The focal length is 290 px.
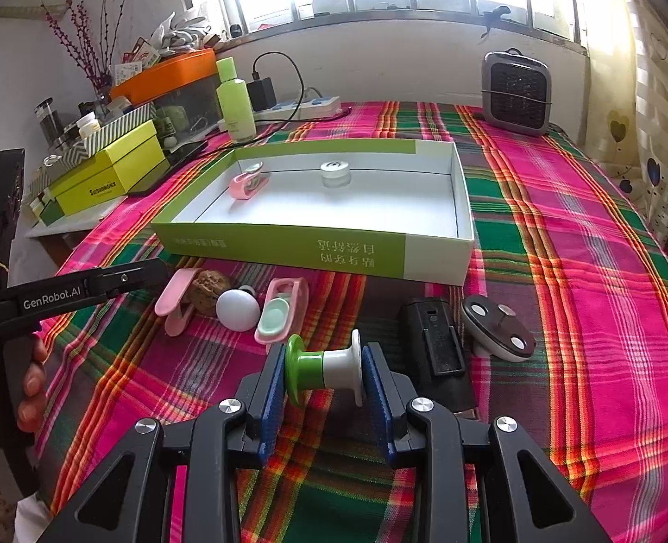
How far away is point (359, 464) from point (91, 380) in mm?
194

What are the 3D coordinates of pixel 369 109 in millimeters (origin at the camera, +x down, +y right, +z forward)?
(-305, 70, 473)

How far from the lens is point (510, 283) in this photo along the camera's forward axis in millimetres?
157

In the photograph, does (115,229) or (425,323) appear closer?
(425,323)

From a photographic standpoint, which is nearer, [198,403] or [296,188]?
[198,403]

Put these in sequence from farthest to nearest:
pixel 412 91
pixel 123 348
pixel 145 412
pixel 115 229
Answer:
pixel 412 91 > pixel 115 229 > pixel 123 348 > pixel 145 412

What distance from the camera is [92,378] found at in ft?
0.47

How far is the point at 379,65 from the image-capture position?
1.720ft

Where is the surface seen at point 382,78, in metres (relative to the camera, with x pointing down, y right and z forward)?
(-0.447, 0.116, 0.544)

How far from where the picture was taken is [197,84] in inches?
20.93

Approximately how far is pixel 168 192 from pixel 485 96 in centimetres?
50.2

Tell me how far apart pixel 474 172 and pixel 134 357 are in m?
0.34

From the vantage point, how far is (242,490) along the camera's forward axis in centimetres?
9.6

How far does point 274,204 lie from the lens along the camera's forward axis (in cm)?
25.4

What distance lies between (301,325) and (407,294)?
0.06 metres

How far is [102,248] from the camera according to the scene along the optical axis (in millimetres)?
272

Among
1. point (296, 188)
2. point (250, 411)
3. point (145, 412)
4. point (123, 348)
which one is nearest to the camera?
point (250, 411)

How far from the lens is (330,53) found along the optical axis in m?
0.53

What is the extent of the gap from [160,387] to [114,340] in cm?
7.4

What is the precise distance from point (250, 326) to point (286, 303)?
29 mm

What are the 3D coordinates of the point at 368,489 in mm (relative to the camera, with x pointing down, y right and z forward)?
(90, 15, 92)

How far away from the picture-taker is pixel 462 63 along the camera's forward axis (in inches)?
18.26

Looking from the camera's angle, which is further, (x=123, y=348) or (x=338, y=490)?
(x=123, y=348)
